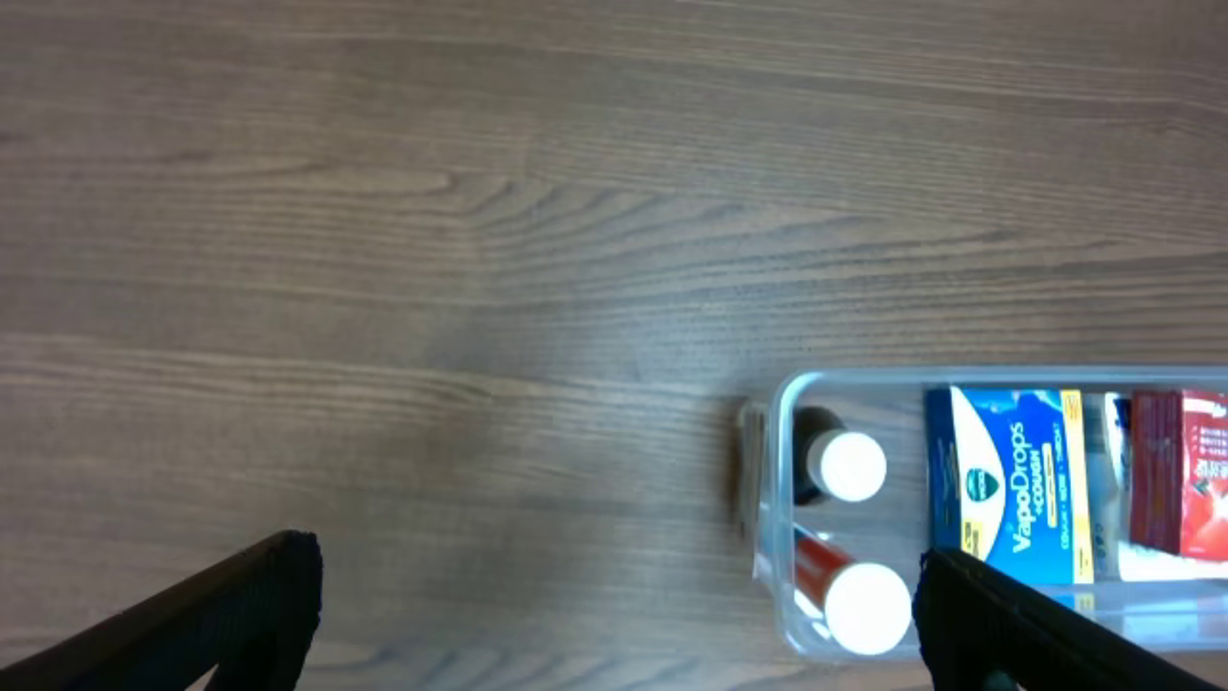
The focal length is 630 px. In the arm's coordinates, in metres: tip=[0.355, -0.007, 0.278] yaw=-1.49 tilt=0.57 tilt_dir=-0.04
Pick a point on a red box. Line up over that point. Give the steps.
Red box: at (1179, 419)
Where the gripper would land: (574, 455)
Error right in the image ≈ 0.313 m
Error up in the image ≈ 0.026 m
Image right, in the arm's axes = (cos(yaw), sin(yaw)) = (cos(-1.49), sin(-1.49)) = (0.081, -0.997)
Image up, in the arm's axes = (-sin(yaw), cos(yaw)) = (0.997, 0.081)
Move = error right × image right + error up × image up = 0.313 × (0.081, -0.997) + 0.026 × (0.997, 0.081) = (0.051, -0.310) m
Goal = tip + move = (0.355, -0.007) + (0.051, -0.310) = (0.406, -0.317) m
Distance to move = √(0.051² + (-0.310)²) = 0.314 m
Lined up before the move (within 0.02 m)? 0.314 ≥ 0.02, so no
